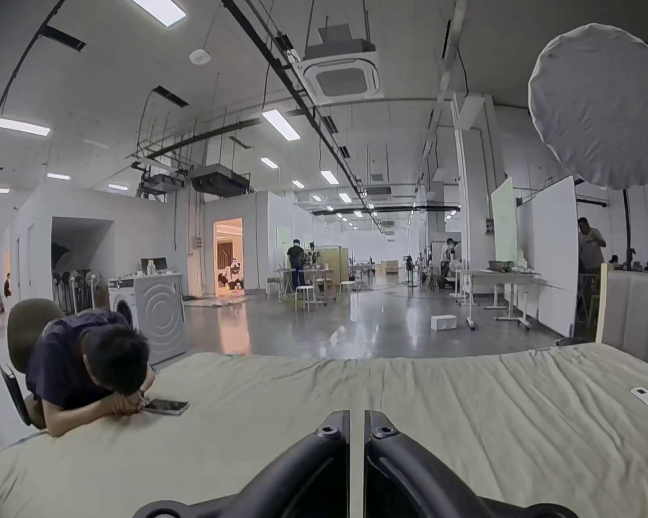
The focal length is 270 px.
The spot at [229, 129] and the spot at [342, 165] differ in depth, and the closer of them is the spot at [229, 129].
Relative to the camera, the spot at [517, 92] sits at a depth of 14.5 feet.
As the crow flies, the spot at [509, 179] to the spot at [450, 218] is 12.1 feet.
